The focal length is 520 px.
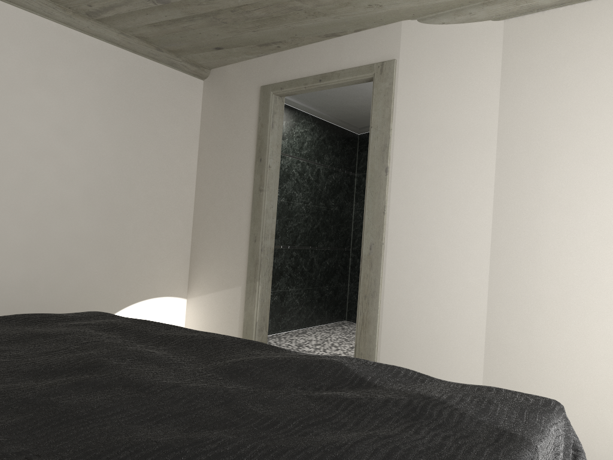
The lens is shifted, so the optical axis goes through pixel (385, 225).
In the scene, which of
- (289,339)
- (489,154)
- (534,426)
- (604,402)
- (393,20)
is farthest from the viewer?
(289,339)

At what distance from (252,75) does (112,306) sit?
2.35 metres

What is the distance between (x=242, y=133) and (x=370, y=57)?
5.07 feet

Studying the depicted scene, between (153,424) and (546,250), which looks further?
(546,250)

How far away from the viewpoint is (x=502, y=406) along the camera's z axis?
1.41 meters

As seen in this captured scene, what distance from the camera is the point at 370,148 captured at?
3811 millimetres

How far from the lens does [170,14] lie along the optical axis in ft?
12.8

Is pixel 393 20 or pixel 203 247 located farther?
pixel 203 247

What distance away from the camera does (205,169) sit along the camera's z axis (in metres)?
5.10

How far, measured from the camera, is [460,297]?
11.2 ft

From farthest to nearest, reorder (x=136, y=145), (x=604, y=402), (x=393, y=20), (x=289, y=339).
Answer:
1. (x=289, y=339)
2. (x=136, y=145)
3. (x=393, y=20)
4. (x=604, y=402)

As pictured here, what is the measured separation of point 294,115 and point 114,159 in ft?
8.30

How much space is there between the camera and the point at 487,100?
134 inches

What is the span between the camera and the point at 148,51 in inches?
179

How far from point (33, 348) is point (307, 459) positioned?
4.10ft

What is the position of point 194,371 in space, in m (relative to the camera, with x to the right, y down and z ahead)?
(-0.57, 0.44, 1.56)

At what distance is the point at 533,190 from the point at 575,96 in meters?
0.60

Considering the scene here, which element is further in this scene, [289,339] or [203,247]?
[289,339]

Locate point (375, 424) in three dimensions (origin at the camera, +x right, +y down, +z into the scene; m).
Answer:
(-0.02, 0.46, 1.21)

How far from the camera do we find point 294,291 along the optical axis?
6.66 metres

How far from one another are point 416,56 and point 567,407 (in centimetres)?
246

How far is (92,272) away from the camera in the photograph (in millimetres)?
4280

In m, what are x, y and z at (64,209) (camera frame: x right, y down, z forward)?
(-2.49, -0.13, 4.06)
